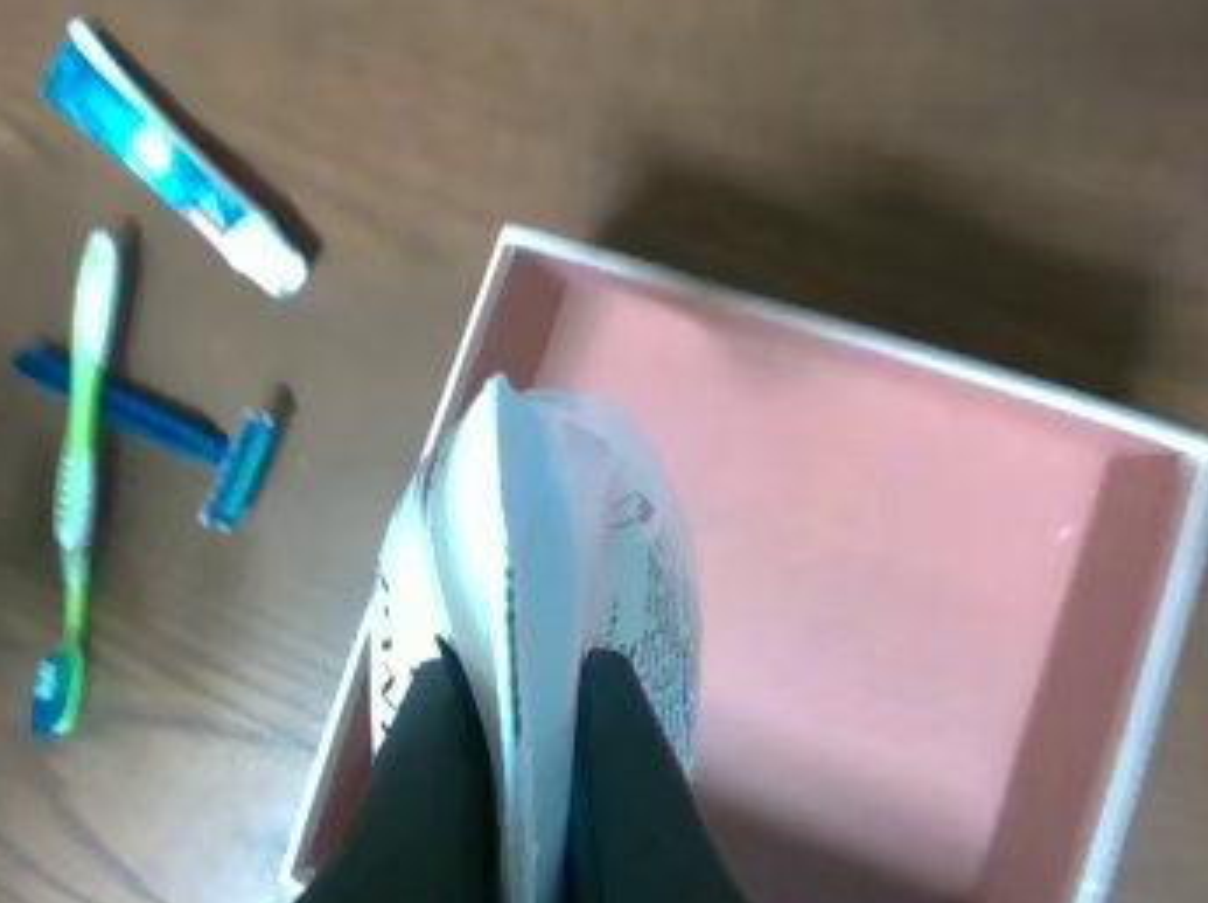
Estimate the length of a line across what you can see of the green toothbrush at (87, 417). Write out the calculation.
True span ≈ 18.6 cm
Endpoints: (54, 735), (107, 233)
Span in pixels = √((107 − 54)² + (735 − 233)²) = 505 px
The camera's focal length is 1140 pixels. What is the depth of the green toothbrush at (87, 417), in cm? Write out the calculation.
Depth = focal length × true span ÷ span in pixels = 1140 × 18.6 ÷ 505 = 42.0 cm
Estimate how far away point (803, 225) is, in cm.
39.0
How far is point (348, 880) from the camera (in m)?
0.06
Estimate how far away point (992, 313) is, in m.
0.37
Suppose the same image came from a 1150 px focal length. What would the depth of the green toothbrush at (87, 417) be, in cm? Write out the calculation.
Depth = focal length × true span ÷ span in pixels = 1150 × 18.6 ÷ 505 = 42.4 cm
